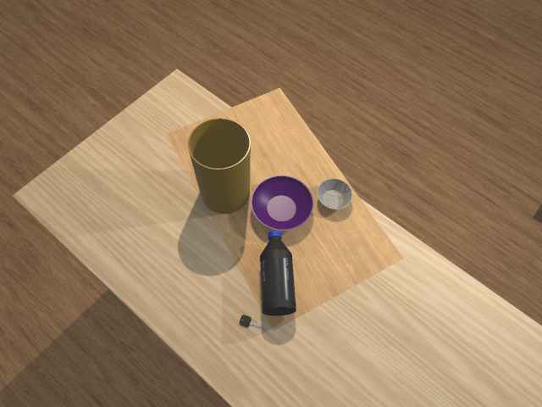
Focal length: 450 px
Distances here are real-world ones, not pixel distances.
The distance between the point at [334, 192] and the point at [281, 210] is 5.6 inches.
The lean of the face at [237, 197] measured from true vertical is 1 deg.
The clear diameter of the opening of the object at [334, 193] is 3.2 inches.
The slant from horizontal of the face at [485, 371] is 0 deg.
